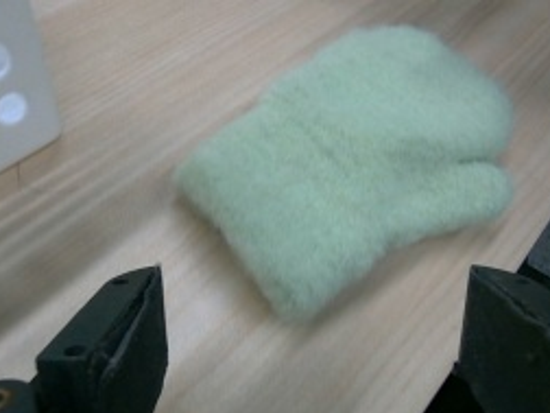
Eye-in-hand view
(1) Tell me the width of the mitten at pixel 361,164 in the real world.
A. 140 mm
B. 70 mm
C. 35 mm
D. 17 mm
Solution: B
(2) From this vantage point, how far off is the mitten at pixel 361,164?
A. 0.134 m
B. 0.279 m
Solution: A
